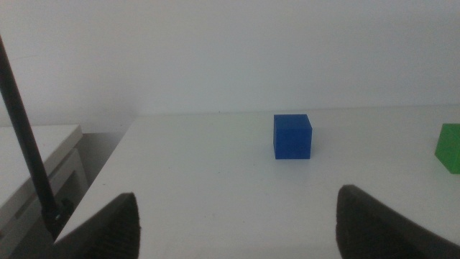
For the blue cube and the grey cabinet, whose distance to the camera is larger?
The grey cabinet
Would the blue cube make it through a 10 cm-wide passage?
Yes
